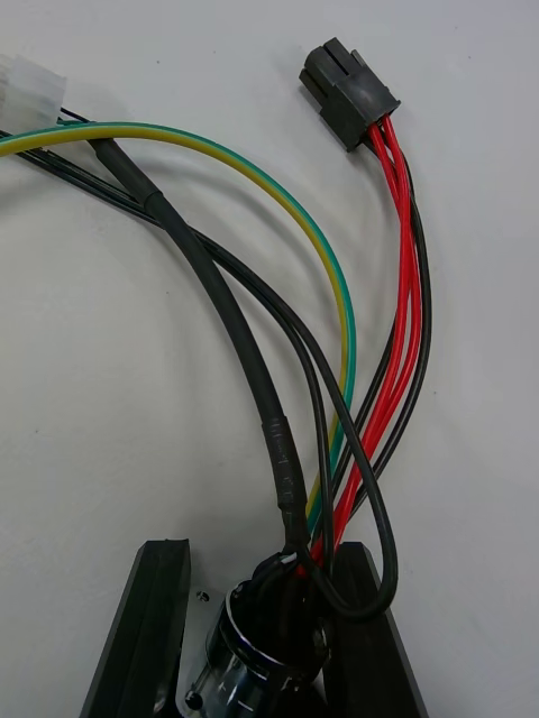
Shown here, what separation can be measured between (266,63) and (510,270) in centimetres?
9.1

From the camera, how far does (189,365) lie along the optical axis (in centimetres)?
10.8

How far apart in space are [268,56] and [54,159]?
2.59 inches

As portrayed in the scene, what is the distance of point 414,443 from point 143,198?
0.304ft

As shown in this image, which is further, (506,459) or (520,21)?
(520,21)

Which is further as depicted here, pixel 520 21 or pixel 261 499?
pixel 520 21

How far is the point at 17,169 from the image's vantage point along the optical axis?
0.356 ft

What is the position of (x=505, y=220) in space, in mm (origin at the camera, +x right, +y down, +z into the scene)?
(70, -40, 127)

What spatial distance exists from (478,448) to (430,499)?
0.019 metres

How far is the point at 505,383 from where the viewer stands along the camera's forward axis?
12.0cm

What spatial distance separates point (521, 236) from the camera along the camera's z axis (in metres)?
0.127

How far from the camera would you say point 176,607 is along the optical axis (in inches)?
3.13

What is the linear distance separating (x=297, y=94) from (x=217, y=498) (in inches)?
4.37

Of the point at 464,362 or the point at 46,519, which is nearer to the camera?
the point at 46,519

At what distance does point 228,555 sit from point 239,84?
0.406 ft

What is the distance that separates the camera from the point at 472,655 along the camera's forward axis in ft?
0.356

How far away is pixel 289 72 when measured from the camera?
123mm

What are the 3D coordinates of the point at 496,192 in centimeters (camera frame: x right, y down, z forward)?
(6.8, -4.8, 12.8)

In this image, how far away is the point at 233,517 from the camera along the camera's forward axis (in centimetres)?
10.5

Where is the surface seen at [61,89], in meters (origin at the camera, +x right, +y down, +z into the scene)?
(-0.053, -0.069, 0.112)

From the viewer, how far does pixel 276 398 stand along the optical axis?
0.330ft
